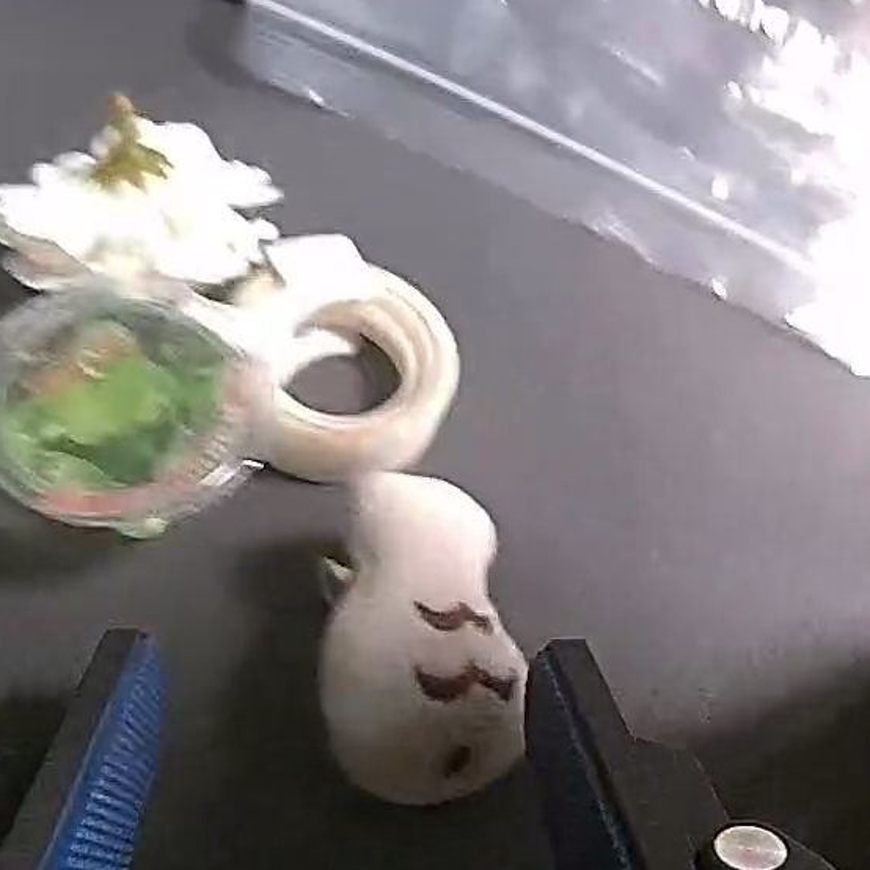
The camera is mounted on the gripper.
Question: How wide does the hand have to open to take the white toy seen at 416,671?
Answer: About 2.7 cm.

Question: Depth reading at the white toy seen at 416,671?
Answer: About 12.4 cm.

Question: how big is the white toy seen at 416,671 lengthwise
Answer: About 4.7 cm.

